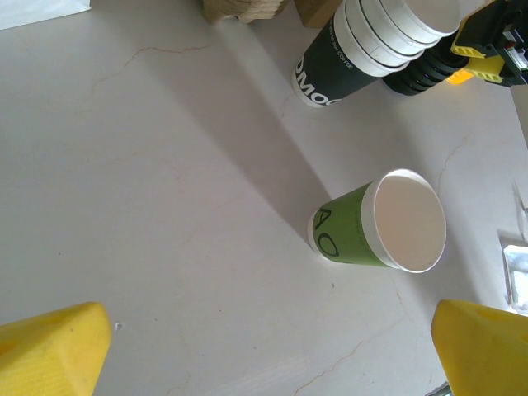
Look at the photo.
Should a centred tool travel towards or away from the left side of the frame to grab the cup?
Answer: Away from
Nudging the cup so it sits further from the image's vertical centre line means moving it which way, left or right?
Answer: Right
